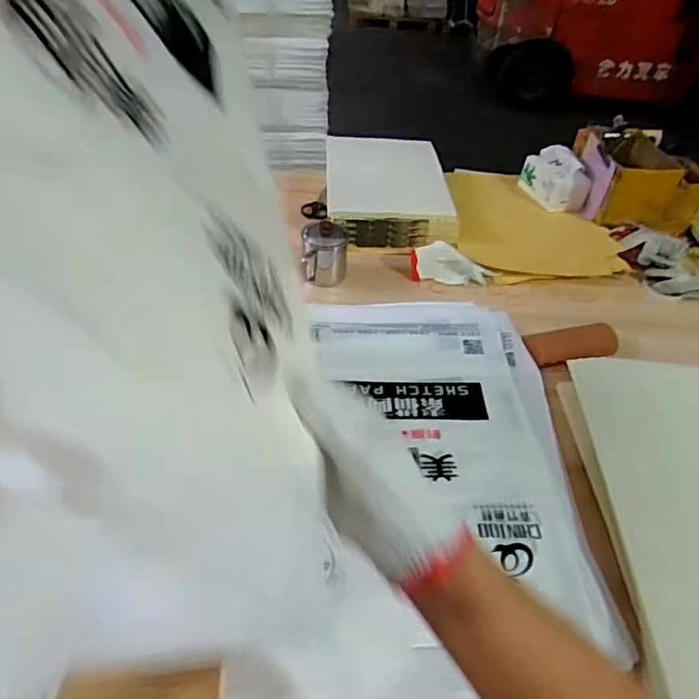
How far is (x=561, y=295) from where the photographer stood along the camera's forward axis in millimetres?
1145

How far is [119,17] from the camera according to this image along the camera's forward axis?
0.329m

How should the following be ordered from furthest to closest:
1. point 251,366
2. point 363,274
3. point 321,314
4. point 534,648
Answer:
point 363,274, point 321,314, point 534,648, point 251,366

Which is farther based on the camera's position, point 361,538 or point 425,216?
point 425,216

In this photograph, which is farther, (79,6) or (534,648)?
(534,648)

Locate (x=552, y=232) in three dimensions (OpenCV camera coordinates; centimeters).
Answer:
(45.7, -26.4, 128.8)

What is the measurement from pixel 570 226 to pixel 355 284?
0.516 meters

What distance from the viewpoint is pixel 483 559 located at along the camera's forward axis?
350 mm

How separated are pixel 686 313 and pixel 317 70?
139.7 cm

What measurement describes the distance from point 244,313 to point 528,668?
0.260 metres

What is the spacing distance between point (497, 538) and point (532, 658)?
15.11 inches

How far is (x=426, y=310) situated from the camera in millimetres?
972

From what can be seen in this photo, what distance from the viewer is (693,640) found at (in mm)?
807

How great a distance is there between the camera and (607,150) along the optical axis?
4.021 feet

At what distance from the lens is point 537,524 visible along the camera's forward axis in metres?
0.713

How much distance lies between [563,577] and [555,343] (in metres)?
0.414

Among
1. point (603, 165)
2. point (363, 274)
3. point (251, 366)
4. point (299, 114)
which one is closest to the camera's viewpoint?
point (251, 366)

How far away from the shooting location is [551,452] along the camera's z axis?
800mm

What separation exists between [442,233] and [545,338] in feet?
1.089

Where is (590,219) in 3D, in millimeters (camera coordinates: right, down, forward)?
(536, -291, 1276)

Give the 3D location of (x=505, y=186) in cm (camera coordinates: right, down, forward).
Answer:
(37.3, -39.0, 136.7)

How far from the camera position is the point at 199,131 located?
37.1cm

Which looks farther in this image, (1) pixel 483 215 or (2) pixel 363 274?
(1) pixel 483 215
